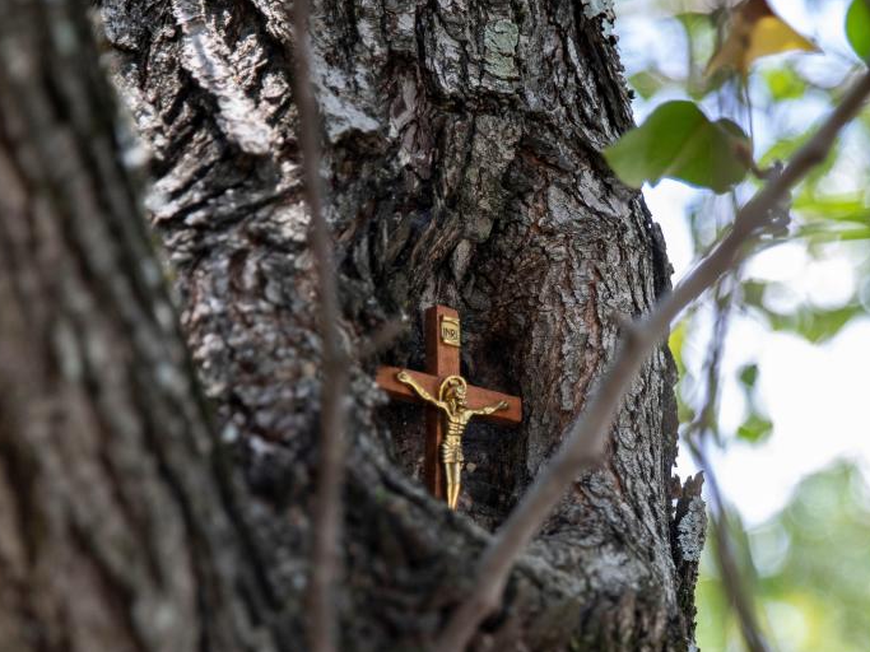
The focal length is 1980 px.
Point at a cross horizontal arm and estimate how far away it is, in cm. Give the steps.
Pixel: (470, 397)
Opposite edges: (376, 376), (522, 413)
Apparent size = sqrt((522 - 376)**2 + (413 - 376)**2) = 151 px
Actual size ~ 6.9 cm
Depth = focal length * actual size / apparent size = 1980 * 6.9 / 151 = 90.5 cm
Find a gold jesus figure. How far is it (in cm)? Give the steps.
Pixel: (455, 425)
Opposite edges: (445, 377), (455, 508)
Apparent size = sqrt((455 - 445)**2 + (508 - 377)**2) = 131 px
Actual size ~ 6.0 cm
Depth = focal length * actual size / apparent size = 1980 * 6.0 / 131 = 90.7 cm
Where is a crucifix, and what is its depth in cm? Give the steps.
Pixel: (447, 401)
Opposite edges: (435, 304), (455, 508)
Apparent size = sqrt((455 - 435)**2 + (508 - 304)**2) = 205 px
Actual size ~ 9.3 cm
Depth = focal length * actual size / apparent size = 1980 * 9.3 / 205 = 89.8 cm
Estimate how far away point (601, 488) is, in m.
0.868
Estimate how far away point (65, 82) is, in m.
0.607
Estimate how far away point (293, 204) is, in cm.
82.3
